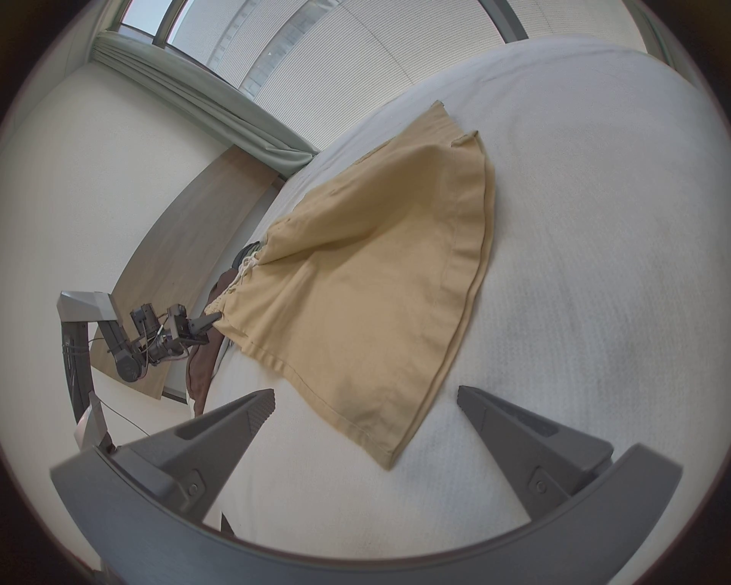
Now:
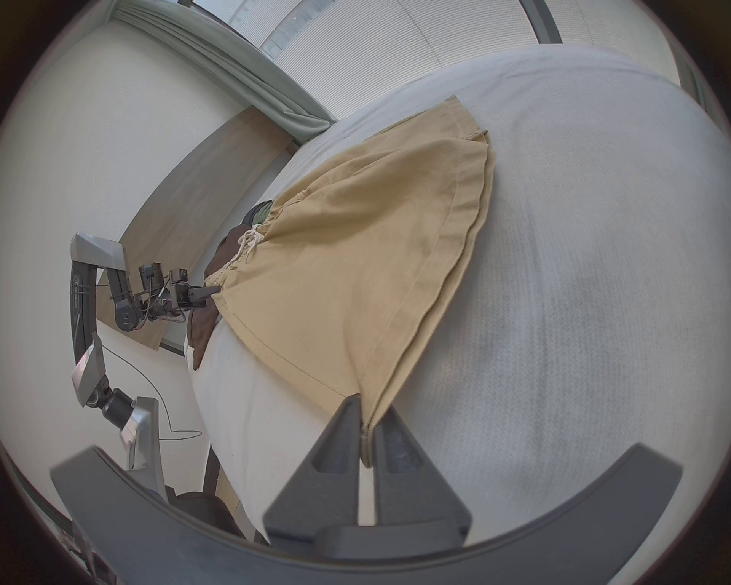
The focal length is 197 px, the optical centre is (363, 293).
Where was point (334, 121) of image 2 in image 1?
[316, 152]
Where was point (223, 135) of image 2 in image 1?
[209, 176]
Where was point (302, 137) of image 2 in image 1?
[287, 172]
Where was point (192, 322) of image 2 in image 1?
[190, 374]
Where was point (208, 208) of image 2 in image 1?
[199, 252]
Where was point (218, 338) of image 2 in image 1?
[215, 395]
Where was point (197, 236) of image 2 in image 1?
[191, 281]
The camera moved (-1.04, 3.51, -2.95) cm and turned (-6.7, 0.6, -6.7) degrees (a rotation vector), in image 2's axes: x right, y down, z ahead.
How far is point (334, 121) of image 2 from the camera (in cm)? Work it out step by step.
Same point in image 1: (316, 152)
Lens distortion: too large to triangulate
Estimated depth ~ 97.3 cm
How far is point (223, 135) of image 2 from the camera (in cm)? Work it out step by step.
Same point in image 1: (209, 176)
Lens distortion: too large to triangulate
Estimated depth ~ 78.7 cm
